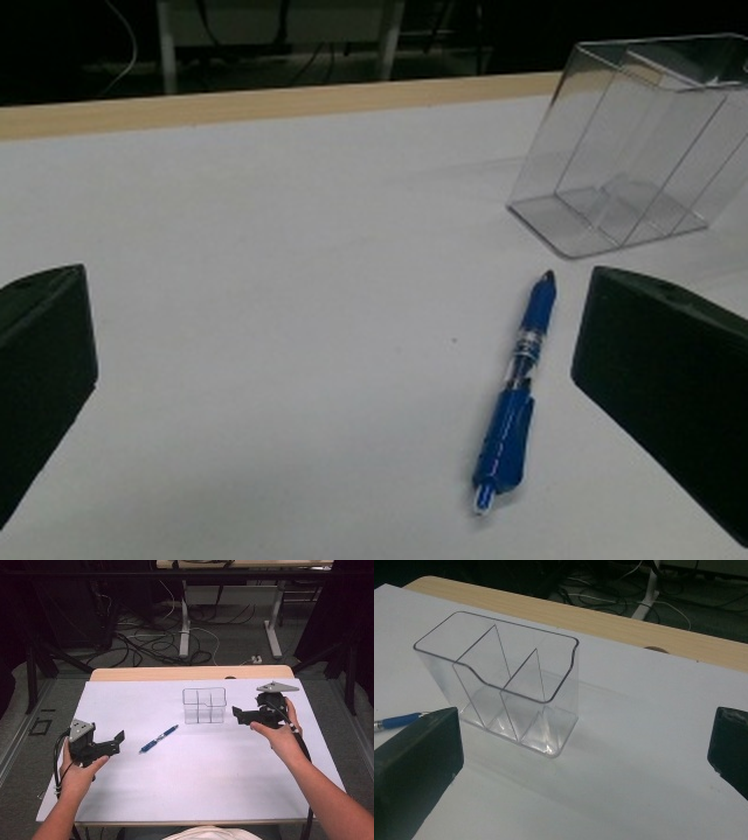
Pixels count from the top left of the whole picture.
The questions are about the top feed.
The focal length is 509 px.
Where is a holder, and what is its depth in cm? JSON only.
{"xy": [646, 146], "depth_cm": 23.9}
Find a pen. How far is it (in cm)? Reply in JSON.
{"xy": [515, 390], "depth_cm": 20.8}
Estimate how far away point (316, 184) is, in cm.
32.6
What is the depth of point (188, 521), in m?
0.17
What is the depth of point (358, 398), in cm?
21.0
